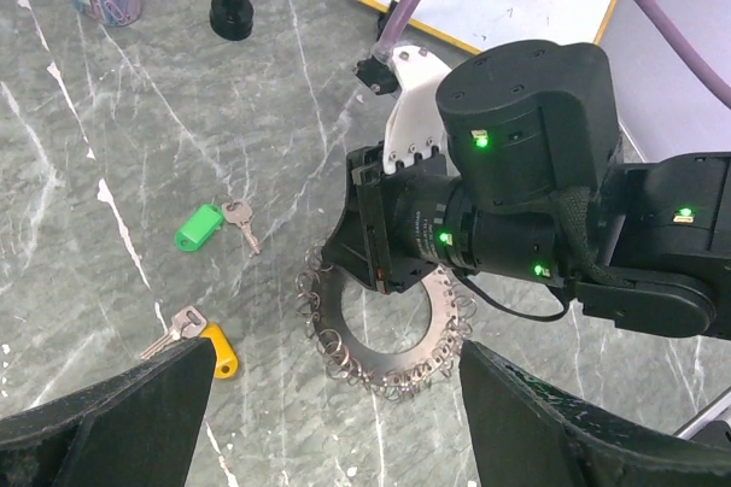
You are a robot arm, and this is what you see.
1. With x growing to the right, is centre_x minus the green key near x=193, y=234's x less than zero?
No.
2. If the photo were rotated 90 degrees clockwise, which would be further left: the green key near x=193, y=234 or the yellow-orange key near x=226, y=368?
The yellow-orange key.
